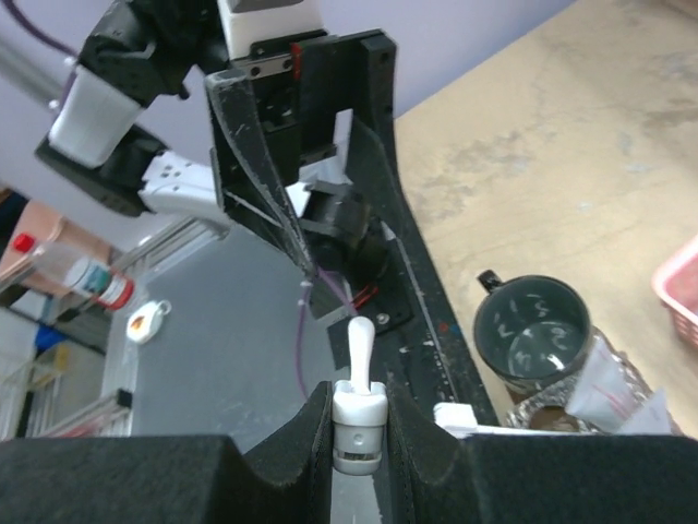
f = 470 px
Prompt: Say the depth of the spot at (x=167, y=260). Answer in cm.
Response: 94.7

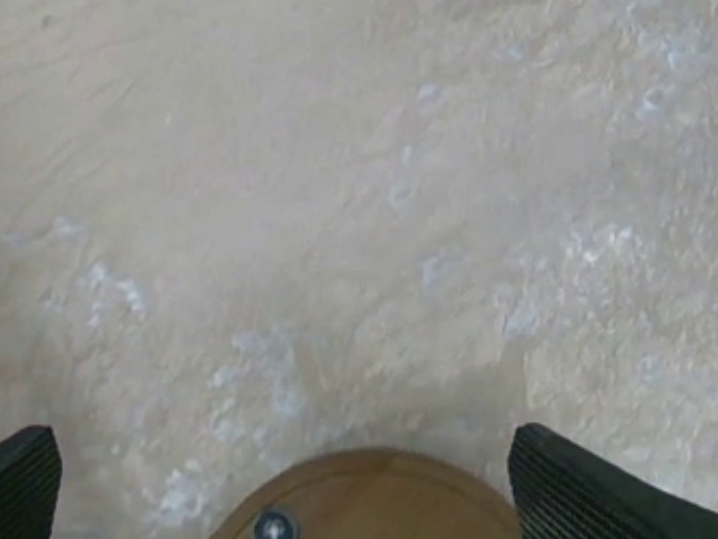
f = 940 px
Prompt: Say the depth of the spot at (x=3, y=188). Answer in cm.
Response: 27.7

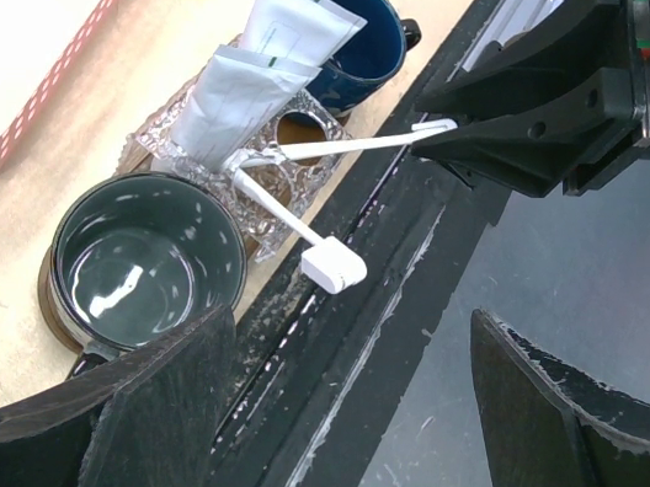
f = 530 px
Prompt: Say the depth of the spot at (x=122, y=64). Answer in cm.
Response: 40.3

